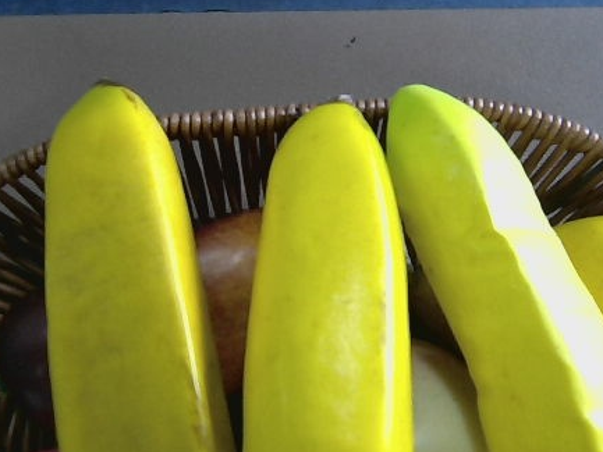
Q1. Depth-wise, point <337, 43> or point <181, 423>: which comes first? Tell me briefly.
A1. That's point <181, 423>.

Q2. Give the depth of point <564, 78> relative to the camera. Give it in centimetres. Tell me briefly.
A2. Somewhere near 26.1 centimetres.

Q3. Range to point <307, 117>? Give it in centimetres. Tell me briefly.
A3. The camera is 18.4 centimetres from point <307, 117>.

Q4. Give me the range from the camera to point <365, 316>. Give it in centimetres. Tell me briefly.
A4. Looks like 14.8 centimetres.

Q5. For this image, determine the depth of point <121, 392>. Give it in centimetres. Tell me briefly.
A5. Its depth is about 14.7 centimetres.

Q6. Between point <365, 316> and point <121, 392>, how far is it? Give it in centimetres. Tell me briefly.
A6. 5.9 centimetres

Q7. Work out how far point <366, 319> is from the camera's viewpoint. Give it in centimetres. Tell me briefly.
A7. 14.8 centimetres from the camera.

